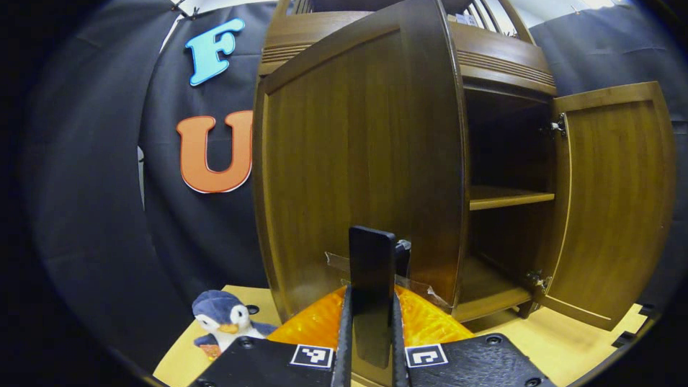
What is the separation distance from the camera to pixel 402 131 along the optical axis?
0.141 meters

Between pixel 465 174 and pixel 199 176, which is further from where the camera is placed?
pixel 199 176

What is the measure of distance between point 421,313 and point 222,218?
0.731m

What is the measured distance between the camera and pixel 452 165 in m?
0.113

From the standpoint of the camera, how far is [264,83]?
0.268 meters

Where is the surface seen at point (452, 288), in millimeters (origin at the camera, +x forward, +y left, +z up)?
(117, -63, -66)

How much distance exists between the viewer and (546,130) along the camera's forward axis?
0.940 feet

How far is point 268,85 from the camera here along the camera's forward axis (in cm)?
26.3

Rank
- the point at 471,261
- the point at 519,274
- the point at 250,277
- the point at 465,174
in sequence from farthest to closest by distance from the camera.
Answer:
the point at 250,277, the point at 471,261, the point at 519,274, the point at 465,174

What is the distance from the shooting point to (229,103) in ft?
2.116

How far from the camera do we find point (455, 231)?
0.375ft

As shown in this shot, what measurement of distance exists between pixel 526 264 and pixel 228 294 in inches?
23.57

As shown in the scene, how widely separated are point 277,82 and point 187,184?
60.8cm

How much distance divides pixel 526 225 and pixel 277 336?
51.0 cm

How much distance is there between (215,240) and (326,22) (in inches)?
29.62

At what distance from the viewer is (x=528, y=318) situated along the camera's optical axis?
345 mm

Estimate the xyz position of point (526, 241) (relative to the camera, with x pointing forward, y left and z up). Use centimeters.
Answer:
(36.8, -38.4, -12.2)

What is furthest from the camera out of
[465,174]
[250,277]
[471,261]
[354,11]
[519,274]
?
[250,277]

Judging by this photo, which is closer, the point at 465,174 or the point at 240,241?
the point at 465,174

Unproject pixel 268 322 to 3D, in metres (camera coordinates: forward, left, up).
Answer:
(0.518, 0.220, -0.398)

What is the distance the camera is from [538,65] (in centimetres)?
24.6

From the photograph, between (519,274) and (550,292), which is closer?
(550,292)

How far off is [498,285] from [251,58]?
108.2 centimetres
